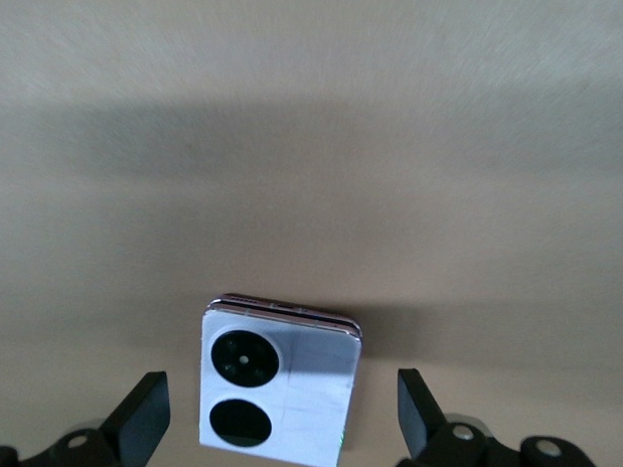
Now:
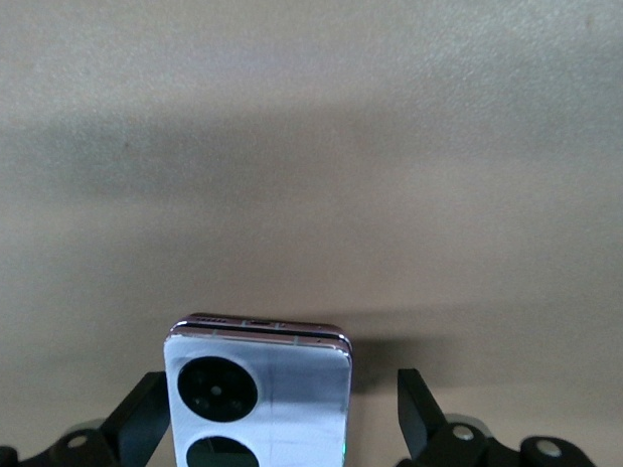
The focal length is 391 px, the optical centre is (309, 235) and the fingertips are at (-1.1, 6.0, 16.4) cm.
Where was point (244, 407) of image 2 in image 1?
[265, 375]
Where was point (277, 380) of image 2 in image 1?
[296, 355]
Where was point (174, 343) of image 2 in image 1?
[212, 317]
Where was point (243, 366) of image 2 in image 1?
[269, 341]
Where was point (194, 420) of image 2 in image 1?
[221, 383]
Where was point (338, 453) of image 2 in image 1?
[341, 423]
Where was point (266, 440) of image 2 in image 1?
[280, 406]
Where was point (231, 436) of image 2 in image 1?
[251, 400]
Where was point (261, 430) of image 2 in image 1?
[277, 397]
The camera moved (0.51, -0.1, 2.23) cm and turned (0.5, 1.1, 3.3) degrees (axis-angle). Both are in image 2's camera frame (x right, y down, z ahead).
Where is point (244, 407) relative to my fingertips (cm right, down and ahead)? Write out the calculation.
Same point in image 1: (265, 375)
Lens distortion: small
With the camera's turn undone = (265, 375) rotated by (-0.5, -1.1, -3.3) degrees = (266, 382)
Disparity in y = 382 - 407 = -25 px
Pixels from centre = 382 - 235 = 147 px
Depth = (focal length * move down - pixels from centre * move ahead) / disparity = (391 * (-0.1) - 147 * 2.23) / (-25) = (-39.1 - 327.81) / (-25) = -366.91 / (-25) = 14.7 cm
Right of the camera = (x - centre x) * depth / focal length = (244 - 309) * 14.7 / 391 = -2.4 cm
Down from the camera = (y - centre y) * depth / focal length = (407 - 235) * 14.7 / 391 = 6.5 cm
From the fingertips = (right, down, depth) - fingertips = (-2.4, 6.5, 14.7) - (-1.1, 6.0, 16.4) = (-1.3, 0.5, -1.7) cm
Is that point where the fingertips would close? yes
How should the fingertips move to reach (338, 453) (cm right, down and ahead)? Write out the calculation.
Same point in image 1: (341, 423)
Lens distortion: small
With the camera's turn undone = (341, 423) rotated by (-0.5, -1.1, -3.3) degrees = (344, 425)
Disparity in y = 425 - 453 = -28 px
Pixels from centre = 425 - 235 = 190 px
Depth = (focal length * move down - pixels from centre * move ahead) / disparity = (391 * (-0.1) - 190 * 2.23) / (-28) = (-39.1 - 423.7) / (-28) = -462.8 / (-28) = 16.5 cm
Right of the camera = (x - centre x) * depth / focal length = (338 - 309) * 16.5 / 391 = 1.2 cm
Down from the camera = (y - centre y) * depth / focal length = (453 - 235) * 16.5 / 391 = 9.2 cm
From the fingertips = (right, down, depth) - fingertips = (1.2, 9.2, 16.5) - (-1.1, 6.0, 16.4) = (2.3, 3.2, 0.1) cm
Is that point where the fingertips would close? no
